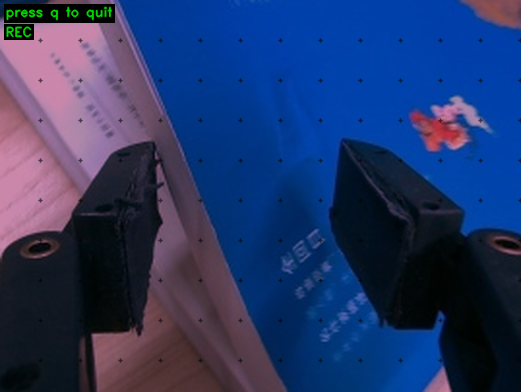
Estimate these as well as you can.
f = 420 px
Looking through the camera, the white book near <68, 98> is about fourteen centimetres away.
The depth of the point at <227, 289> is ten centimetres.
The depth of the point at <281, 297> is ten centimetres.
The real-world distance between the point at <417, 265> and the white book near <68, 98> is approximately thirteen centimetres.
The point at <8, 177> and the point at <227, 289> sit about nine centimetres from each other.
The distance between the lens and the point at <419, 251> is eight centimetres.
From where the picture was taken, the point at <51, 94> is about fourteen centimetres away.
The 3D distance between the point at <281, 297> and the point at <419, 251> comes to four centimetres.
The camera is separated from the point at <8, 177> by thirteen centimetres.
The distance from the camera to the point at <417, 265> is eight centimetres.
